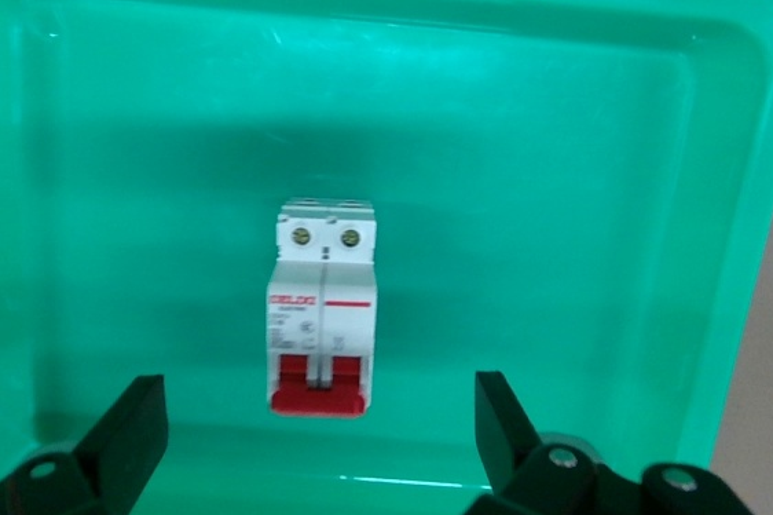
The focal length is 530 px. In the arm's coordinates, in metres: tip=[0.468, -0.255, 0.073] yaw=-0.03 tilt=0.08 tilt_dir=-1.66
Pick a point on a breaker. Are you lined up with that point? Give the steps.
Breaker: at (322, 305)
Spot straight below the gripper: (322, 359)
Error right in the picture ≈ -0.001 m
Error up in the picture ≈ 0.018 m
Picture right, in the arm's axes = (cos(yaw), sin(yaw)) = (cos(-0.03), sin(-0.03)) = (1.000, -0.030)
Picture up, in the arm's axes = (-sin(yaw), cos(yaw)) = (0.030, 1.000)
Move = error right × picture right + error up × picture up = -0.001 × (1.000, -0.030) + 0.018 × (0.030, 1.000) = (0.000, 0.018) m
Target = tip + move = (0.468, -0.255) + (0.000, 0.018) = (0.468, -0.237) m
Length of the move = √(0.000² + 0.018²) = 0.018 m
Lined up (within 0.02 m)? 0.018 < 0.02, so yes
